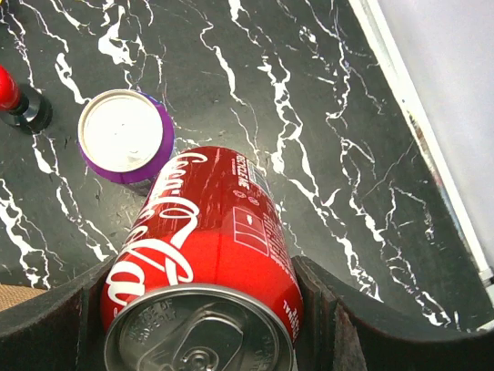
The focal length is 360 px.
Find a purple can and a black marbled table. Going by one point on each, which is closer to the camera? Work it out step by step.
Purple can: pixel (123, 137), depth ≈ 23.0 cm
Black marbled table: pixel (318, 118), depth ≈ 35.5 cm
Compare the depths: 23.0 < 35.5
Closer: purple can
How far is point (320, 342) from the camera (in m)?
0.11
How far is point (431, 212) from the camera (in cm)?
36.3
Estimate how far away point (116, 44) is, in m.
0.34
